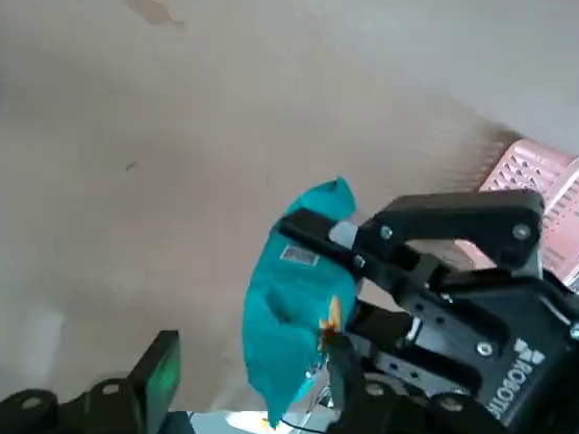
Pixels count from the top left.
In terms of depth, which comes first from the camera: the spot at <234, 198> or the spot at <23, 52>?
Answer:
the spot at <23, 52>
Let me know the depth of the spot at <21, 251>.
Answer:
22.4 inches
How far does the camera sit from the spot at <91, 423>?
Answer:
3.5 inches
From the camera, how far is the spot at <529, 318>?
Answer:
6.2 inches
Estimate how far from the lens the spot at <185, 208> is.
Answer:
24.1 inches
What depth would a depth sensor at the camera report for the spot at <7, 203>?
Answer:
20.8 inches
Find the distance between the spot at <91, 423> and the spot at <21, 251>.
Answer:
23.2 inches
